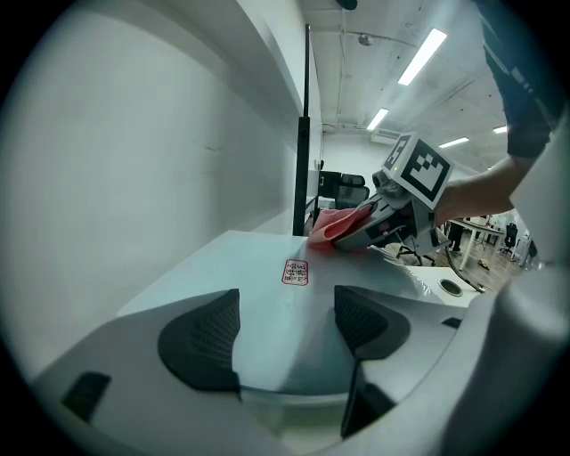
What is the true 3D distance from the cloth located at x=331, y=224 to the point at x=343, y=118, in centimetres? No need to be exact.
About 490 cm apart.

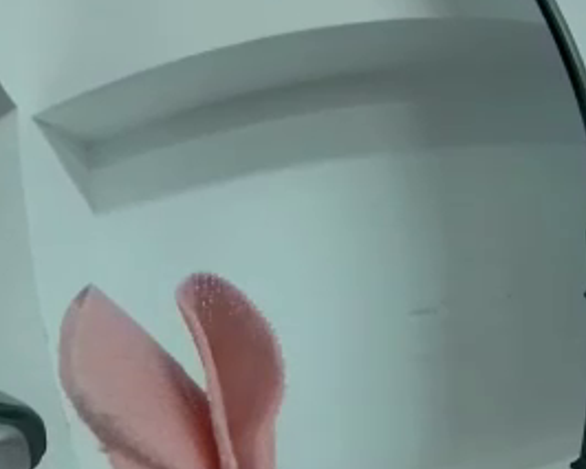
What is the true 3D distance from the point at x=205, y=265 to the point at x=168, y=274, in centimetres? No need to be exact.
About 7 cm apart.

